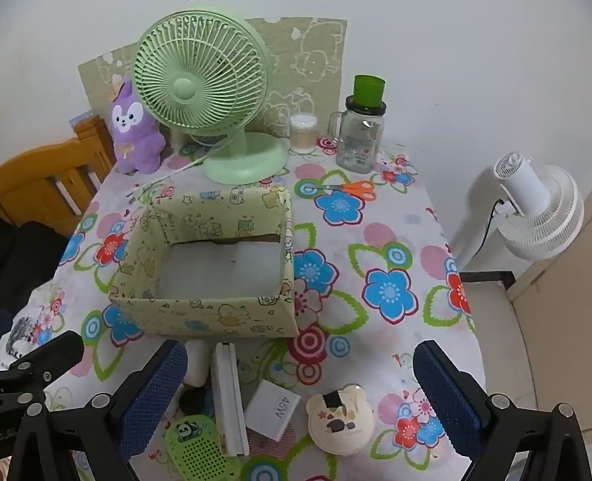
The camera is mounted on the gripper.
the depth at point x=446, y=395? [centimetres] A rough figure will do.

About 7cm.

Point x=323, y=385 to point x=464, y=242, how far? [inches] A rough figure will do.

About 35in.

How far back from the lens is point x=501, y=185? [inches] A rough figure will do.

About 20in.

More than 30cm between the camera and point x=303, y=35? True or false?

True.

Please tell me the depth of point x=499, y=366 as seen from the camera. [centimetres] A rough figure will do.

About 91cm.

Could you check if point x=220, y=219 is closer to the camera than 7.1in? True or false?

False.

